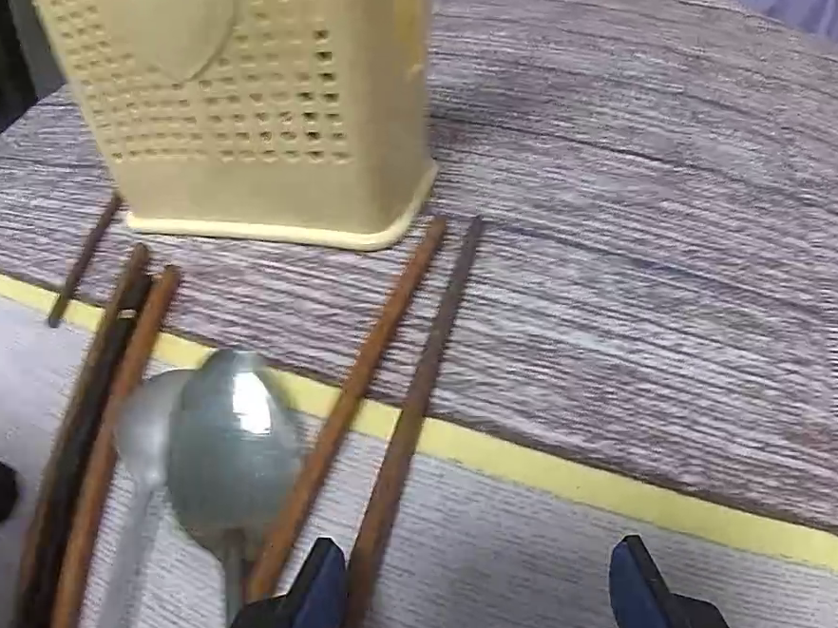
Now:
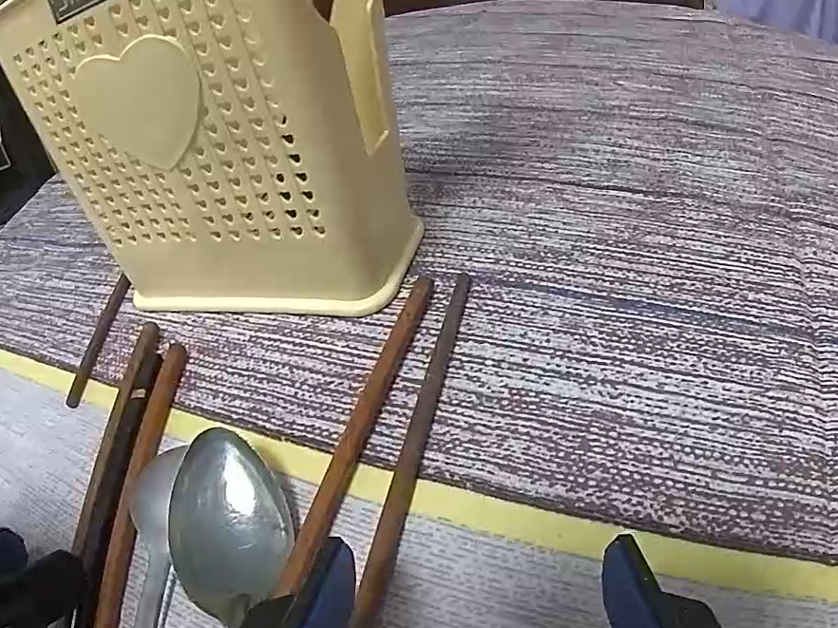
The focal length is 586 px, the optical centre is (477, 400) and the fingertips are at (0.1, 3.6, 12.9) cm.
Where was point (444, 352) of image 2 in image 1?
[457, 293]
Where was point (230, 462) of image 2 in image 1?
[237, 386]
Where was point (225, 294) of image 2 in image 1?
[227, 218]
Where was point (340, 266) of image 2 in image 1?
[354, 197]
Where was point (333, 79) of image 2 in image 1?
[378, 1]
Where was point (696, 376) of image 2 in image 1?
[712, 341]
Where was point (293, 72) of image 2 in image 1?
out of view
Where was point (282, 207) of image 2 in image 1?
[305, 128]
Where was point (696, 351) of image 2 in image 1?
[712, 316]
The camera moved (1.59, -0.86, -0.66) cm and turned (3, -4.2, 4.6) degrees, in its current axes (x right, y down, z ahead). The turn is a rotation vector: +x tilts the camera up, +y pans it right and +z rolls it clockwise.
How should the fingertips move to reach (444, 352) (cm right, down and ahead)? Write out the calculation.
Same point in image 1: (457, 293)
Lens distortion: small
Without the rotation = (457, 293) rotated by (-3, 4.2, -4.6) degrees = (493, 325)
Shift in x = 493 - 444 = 49 px
Pixels from centre = 493 - 477 = 16 px
Depth = (focal length * move right - pixels from centre * move ahead) / shift = (586 * 1.59 - 16 * (-0.66)) / 49 = (931.74 - (-10.56)) / 49 = 942.3 / 49 = 19.2 cm
Right of the camera = (x - centre x) * depth / focal length = (444 - 477) * 19.2 / 586 = -1.1 cm
Down from the camera = (y - centre y) * depth / focal length = (352 - 400) * 19.2 / 586 = -1.6 cm
From the fingertips = (right, down, depth) - fingertips = (-1.1, -1.6, 19.2) - (0.1, 3.6, 12.9) = (-1.2, -5.2, 6.3) cm
Would closing now pinch that exact spot? no
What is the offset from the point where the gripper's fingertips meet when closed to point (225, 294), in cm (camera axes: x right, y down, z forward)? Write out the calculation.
Same point in image 1: (227, 218)
Lens distortion: too large to triangulate
Depth by eye: about 21.9 cm
Right of the camera: about -10.2 cm
Down from the camera: about -4.3 cm
From the fingertips = (right, down, depth) - fingertips = (-10.2, -4.3, 21.9) - (0.1, 3.6, 12.9) = (-10.3, -7.9, 9.0) cm
Would closing now pinch that exact spot? no
